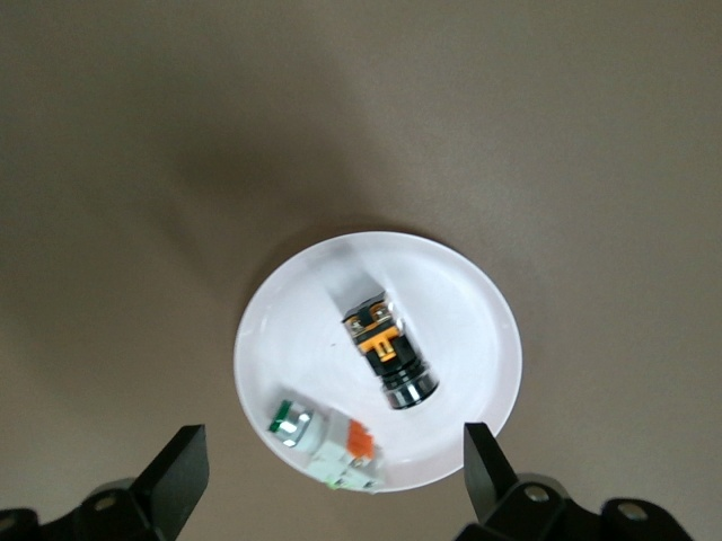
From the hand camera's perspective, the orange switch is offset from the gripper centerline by 0.3 cm up.
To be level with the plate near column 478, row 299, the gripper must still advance 12.1 cm.
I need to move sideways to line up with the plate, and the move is 8.6 cm right.
